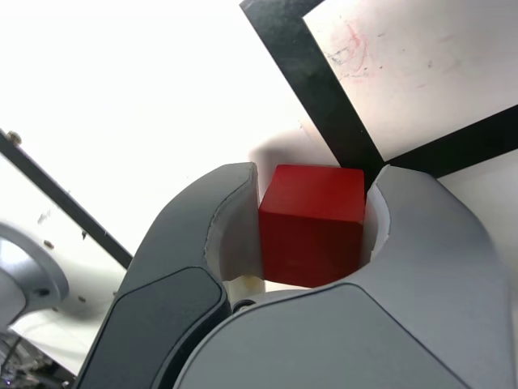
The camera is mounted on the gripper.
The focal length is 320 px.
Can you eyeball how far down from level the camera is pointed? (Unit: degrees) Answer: 52°
